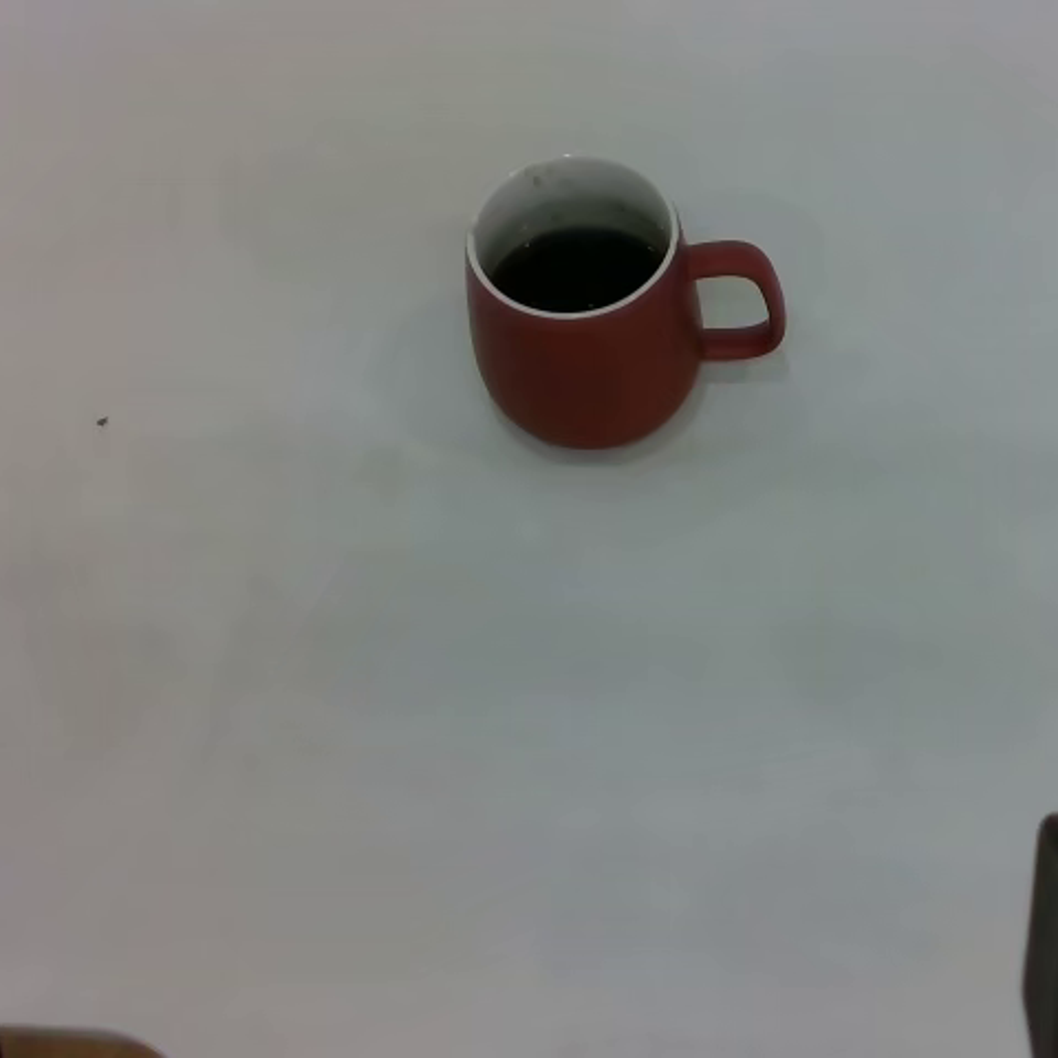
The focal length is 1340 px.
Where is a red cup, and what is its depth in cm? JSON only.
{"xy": [587, 380], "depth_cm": 51.5}
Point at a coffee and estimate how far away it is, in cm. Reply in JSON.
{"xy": [576, 270], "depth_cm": 55.9}
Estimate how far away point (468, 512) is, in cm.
55.2
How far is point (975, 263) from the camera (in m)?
0.62
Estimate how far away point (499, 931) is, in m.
0.47
